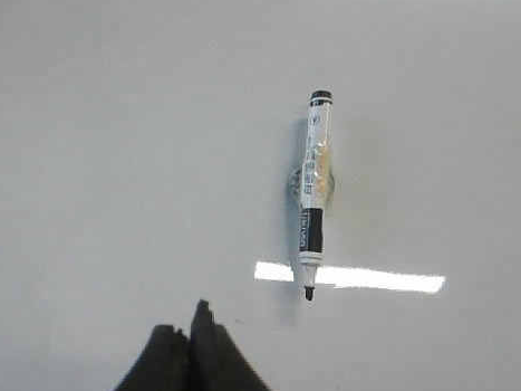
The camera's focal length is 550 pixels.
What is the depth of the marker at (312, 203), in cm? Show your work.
Real span ~ 12.8 cm
Endpoints: (303, 283), (325, 90)
Span in pixels = sqrt((325 - 303)**2 + (283 - 90)**2) = 194 px
Distance = focal length * real span / span in pixels = 550 * 12.8 / 194 = 36.3 cm
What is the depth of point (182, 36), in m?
0.399
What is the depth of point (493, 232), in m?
0.368
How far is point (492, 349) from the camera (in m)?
0.358
